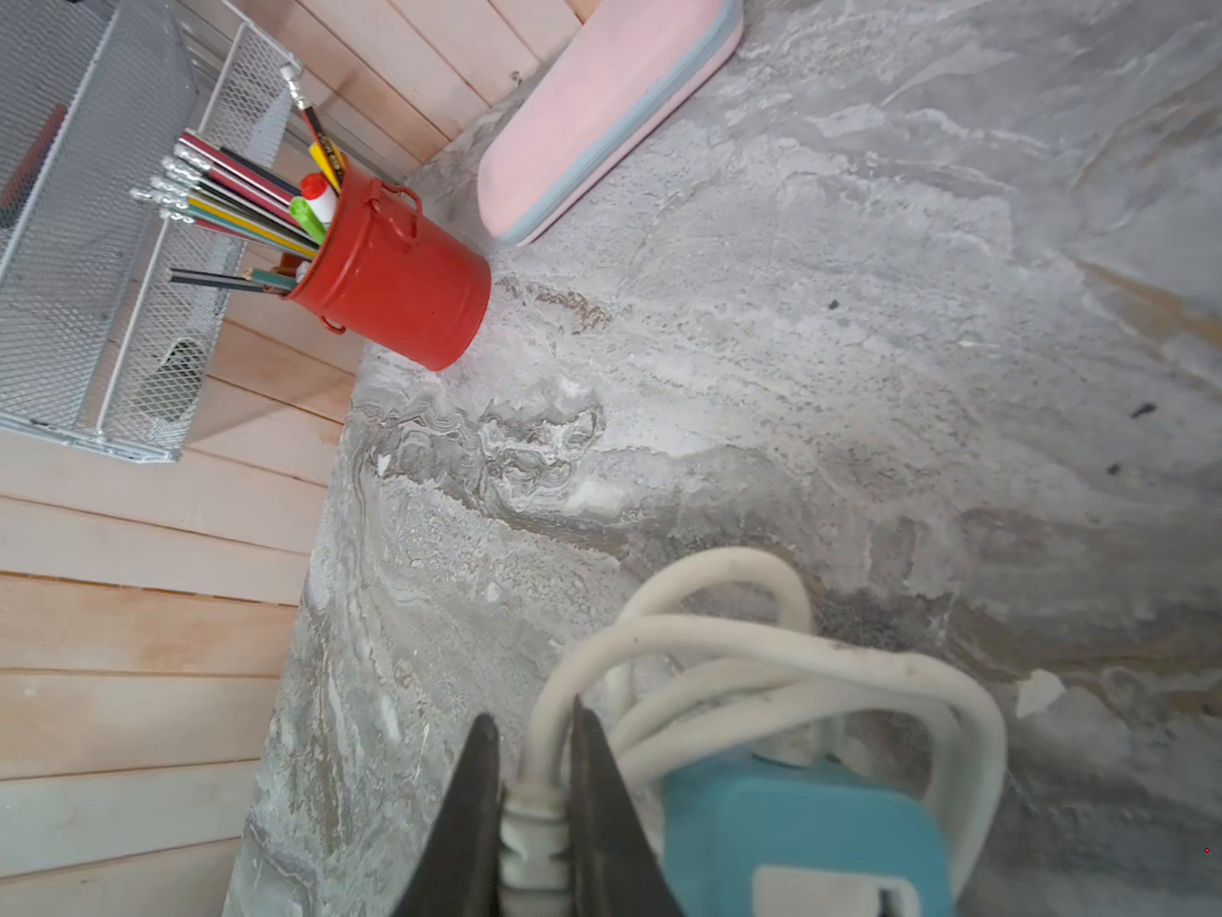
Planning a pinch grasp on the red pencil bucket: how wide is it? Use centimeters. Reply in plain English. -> I'd estimate 11.0cm.
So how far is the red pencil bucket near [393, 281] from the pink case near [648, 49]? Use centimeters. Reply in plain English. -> approx 18.5cm
